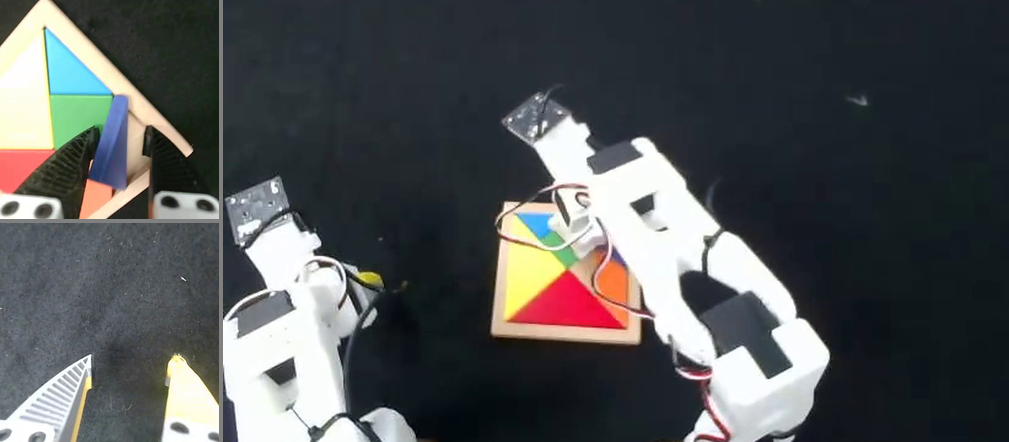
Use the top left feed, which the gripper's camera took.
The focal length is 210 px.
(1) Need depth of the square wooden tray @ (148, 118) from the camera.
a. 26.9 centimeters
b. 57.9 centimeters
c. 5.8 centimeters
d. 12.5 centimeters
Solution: d.
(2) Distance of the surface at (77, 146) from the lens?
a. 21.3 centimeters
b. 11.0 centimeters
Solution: b.
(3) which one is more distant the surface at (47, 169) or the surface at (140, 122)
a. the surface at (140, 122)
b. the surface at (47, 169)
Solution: a.
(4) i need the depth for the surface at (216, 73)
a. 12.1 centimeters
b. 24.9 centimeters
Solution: a.
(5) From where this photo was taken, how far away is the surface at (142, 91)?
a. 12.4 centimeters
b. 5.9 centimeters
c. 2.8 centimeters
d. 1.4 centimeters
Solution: a.
